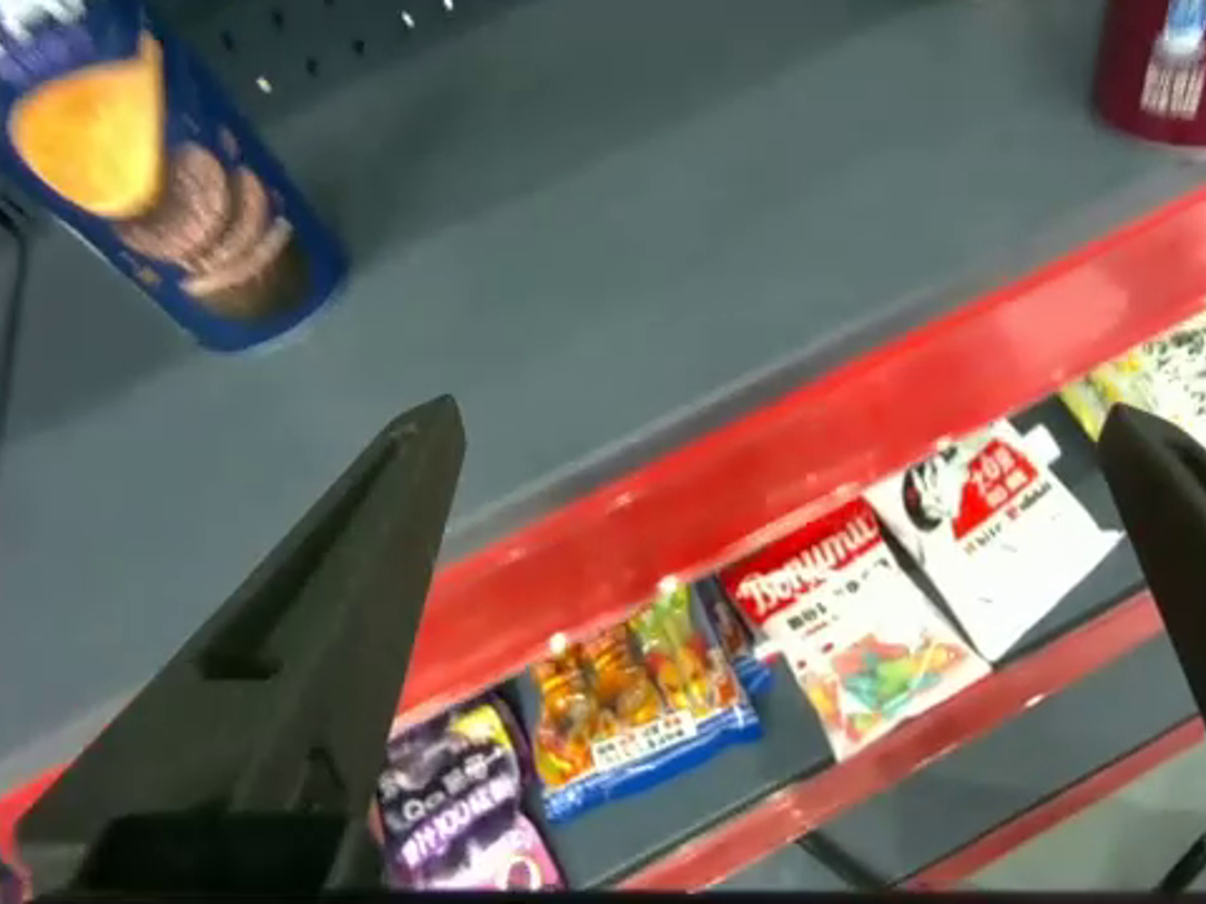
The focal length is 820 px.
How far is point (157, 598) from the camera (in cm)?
25.2
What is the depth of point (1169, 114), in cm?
24.3
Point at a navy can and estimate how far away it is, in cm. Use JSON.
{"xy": [64, 84], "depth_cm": 22.3}
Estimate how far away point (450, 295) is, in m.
0.30
